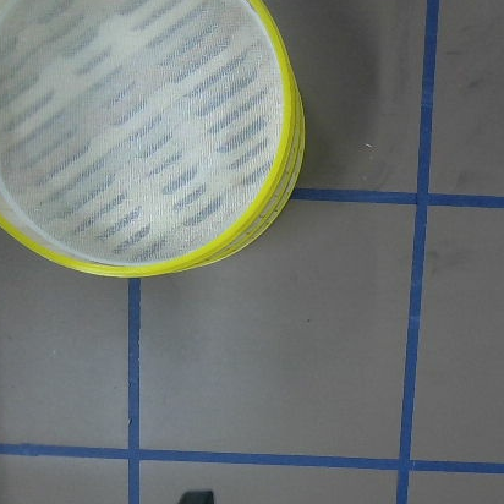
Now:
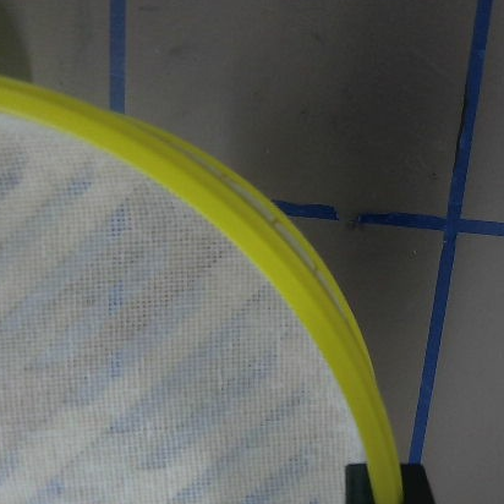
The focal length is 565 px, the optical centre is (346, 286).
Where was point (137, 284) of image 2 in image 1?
out of view
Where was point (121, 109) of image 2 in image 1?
[428, 133]
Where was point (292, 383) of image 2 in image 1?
out of view
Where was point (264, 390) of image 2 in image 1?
out of view
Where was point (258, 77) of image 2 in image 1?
out of view
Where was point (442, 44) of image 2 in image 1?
out of view
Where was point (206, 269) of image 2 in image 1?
out of view
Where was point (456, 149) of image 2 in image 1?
out of view
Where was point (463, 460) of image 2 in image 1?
out of view
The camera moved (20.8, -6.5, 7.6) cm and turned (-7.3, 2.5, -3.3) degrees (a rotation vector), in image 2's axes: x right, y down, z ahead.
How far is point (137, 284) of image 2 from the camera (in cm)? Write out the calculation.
Match in image 1: out of view, so can't triangulate
Depth by eye: about 14.3 cm
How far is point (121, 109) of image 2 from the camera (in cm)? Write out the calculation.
Match in image 1: (428, 133)
Lens distortion: small
Without the rotation = (428, 133) rotated by (7.3, -2.5, 3.3) degrees = (417, 58)
Parallax in x = 417 - 121 = 296 px
Pixels from centre = 417 - 346 = 71 px
Depth = (focal length * move right - pixels from centre * move ahead) / parallax = (565 * 20.8 - 71 * 7.6) / 296 = (11752 - 539.6) / 296 = 11212.4 / 296 = 37.9 cm
